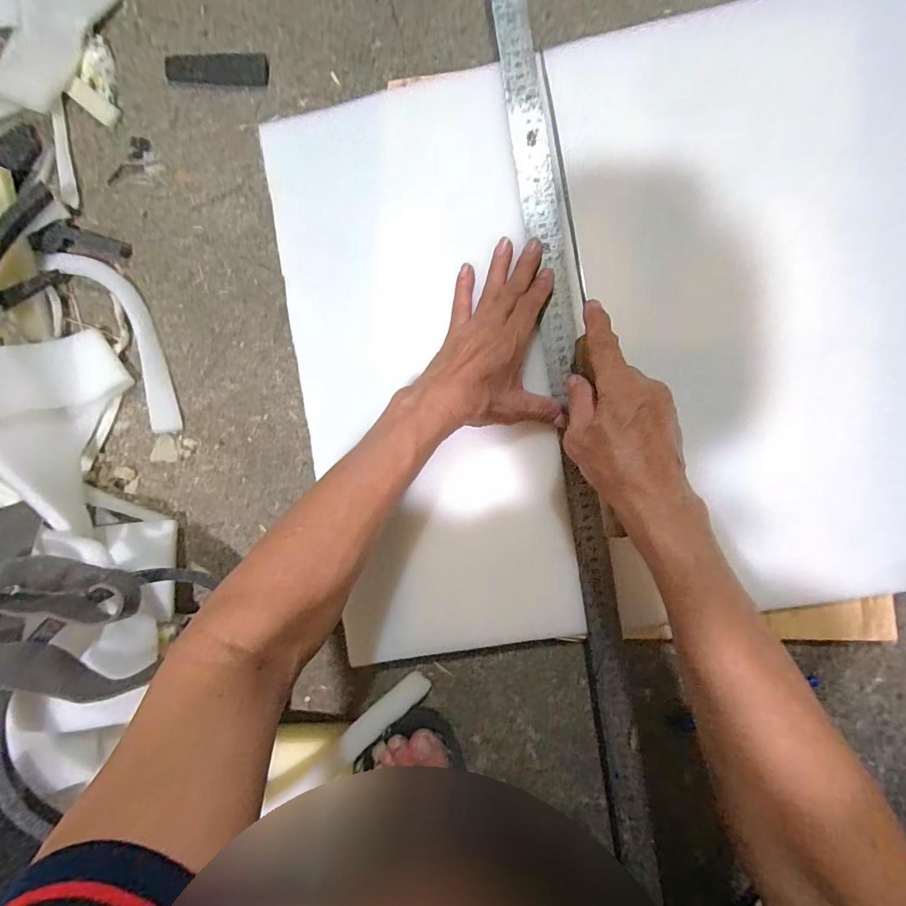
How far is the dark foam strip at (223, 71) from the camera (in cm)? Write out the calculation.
Opposite edges: (164, 70), (269, 70)
Actual size ≈ 10.1 cm
Size in pixels = 269 − 164 = 105 px
Focal length ≈ 460 px
Depth = focal length × actual size / size in pixels = 460 × 10.1 / 105 = 44.2 cm
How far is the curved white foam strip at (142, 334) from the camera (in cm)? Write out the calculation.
Opposite edges: (62, 252), (181, 431)
Actual size ≈ 21.5 cm
Size in pixels = √((181 − 62)² + (431 − 252)²) = 215 px
Depth = focal length × actual size / size in pixels = 460 × 21.5 / 215 = 46.0 cm
